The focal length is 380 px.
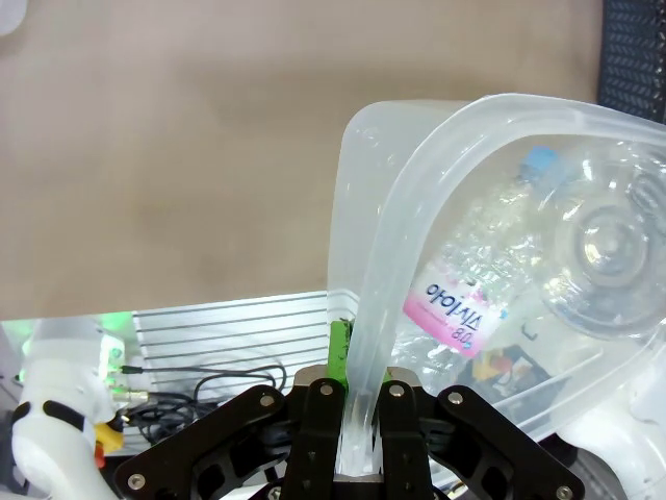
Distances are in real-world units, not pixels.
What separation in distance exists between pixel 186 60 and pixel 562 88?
1.509ft

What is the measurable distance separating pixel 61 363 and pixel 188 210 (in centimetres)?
29.5

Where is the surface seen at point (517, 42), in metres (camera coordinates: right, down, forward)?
(0.217, -0.250, 0.356)

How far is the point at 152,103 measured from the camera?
0.274 metres

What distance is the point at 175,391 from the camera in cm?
60.1

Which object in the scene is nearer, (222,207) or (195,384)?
(222,207)

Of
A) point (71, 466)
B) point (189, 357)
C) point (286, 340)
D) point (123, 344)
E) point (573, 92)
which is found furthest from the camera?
point (286, 340)

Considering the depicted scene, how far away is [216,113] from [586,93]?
50.3cm

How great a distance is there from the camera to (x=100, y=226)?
0.306m

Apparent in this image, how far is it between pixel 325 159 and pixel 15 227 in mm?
317

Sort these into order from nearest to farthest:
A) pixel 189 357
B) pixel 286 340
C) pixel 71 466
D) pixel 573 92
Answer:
pixel 71 466, pixel 573 92, pixel 189 357, pixel 286 340

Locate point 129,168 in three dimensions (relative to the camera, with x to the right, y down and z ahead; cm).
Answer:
(-17.9, -7.7, 29.3)

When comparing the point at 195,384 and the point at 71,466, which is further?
the point at 195,384

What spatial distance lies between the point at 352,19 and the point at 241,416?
329 mm

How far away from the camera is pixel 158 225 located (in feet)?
1.075

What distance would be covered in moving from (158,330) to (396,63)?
0.502 metres

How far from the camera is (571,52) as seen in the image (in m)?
0.387

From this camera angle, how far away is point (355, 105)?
339 mm

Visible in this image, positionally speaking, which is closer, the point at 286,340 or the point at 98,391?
the point at 98,391

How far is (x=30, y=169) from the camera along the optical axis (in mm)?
254

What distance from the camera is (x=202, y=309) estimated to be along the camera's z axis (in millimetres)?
556

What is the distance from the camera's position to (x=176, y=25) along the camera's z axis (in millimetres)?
249

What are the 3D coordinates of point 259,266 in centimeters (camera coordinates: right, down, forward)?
(-7.7, 1.1, 38.8)
